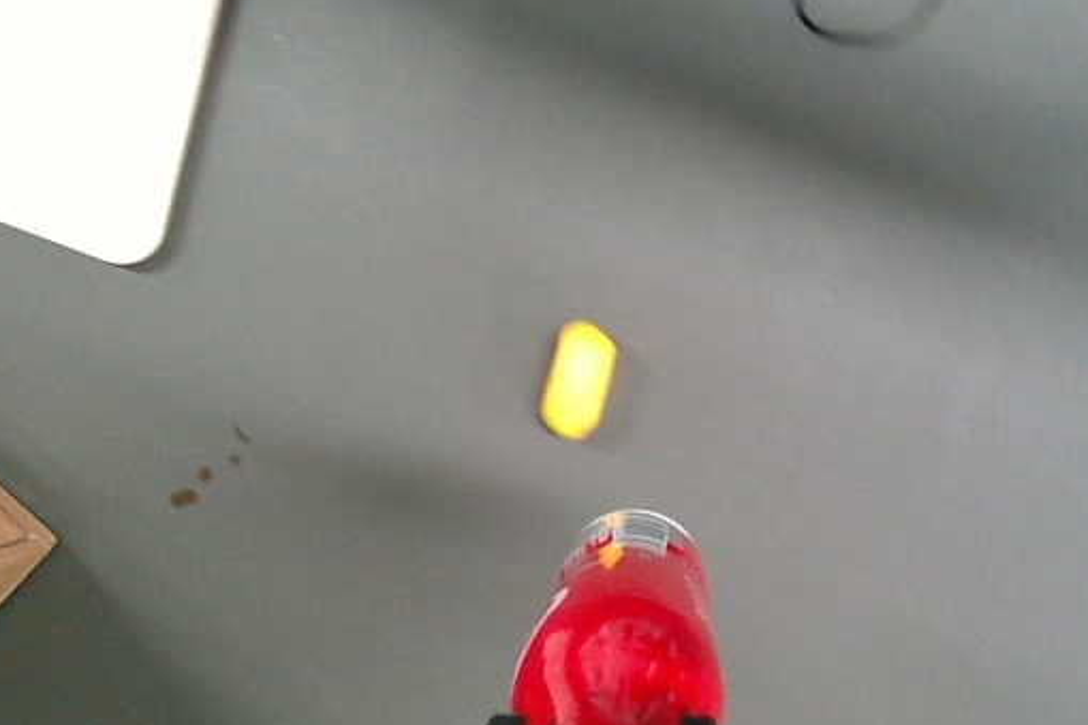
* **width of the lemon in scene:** 1.8 in.
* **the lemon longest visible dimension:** 3.3 in.
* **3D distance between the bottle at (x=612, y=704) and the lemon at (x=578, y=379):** 17.3 in.
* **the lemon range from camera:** 22.6 in.
